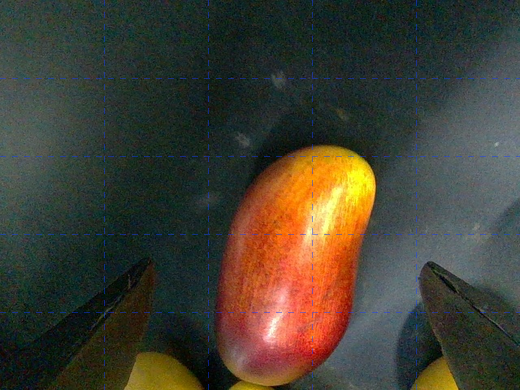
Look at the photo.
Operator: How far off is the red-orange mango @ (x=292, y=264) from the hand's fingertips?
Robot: 2.5 centimeters.
